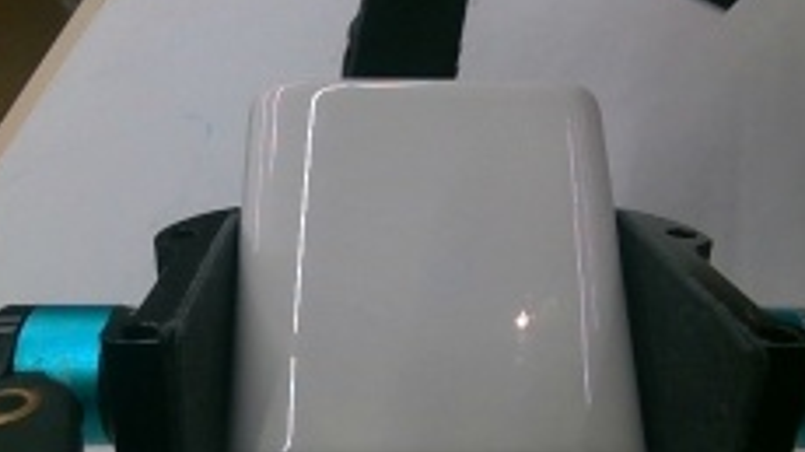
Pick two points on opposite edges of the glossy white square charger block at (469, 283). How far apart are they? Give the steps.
True size ≈ 4.5 cm
Edges: (239, 283), (621, 283)
Apparent size = 621 - 239 = 382 px
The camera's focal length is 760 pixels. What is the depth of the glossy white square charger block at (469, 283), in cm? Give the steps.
Distance = focal length * true size / apparent size = 760 * 4.5 / 382 = 9.0 cm
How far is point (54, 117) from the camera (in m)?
0.493
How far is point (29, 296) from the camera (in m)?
0.369
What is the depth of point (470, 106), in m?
0.101
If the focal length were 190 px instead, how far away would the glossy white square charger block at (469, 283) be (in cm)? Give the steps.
Distance = focal length * true size / apparent size = 190 * 4.5 / 382 = 2.2 cm
